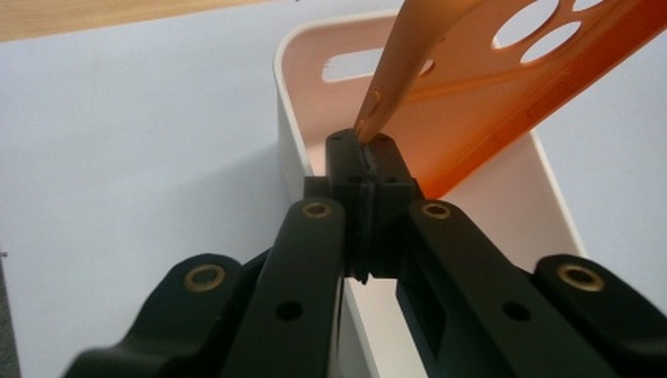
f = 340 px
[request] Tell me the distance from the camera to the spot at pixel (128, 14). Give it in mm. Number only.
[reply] 232
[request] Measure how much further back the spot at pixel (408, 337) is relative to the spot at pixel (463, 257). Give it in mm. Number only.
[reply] 133
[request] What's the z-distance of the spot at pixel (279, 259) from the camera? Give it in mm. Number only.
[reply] 66
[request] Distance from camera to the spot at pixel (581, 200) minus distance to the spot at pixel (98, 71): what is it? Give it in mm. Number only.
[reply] 39
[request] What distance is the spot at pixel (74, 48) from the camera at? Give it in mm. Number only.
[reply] 203
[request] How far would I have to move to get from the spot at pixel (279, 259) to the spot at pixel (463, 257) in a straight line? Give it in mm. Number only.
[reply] 35
